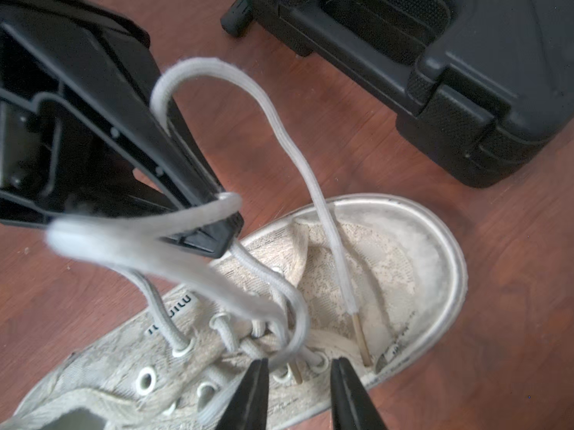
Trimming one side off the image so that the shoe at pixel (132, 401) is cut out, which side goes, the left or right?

left

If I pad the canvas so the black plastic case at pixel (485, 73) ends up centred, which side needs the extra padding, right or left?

right

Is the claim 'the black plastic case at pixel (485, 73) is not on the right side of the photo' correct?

no

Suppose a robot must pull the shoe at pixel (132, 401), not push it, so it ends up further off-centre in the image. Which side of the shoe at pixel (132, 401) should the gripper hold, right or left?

left

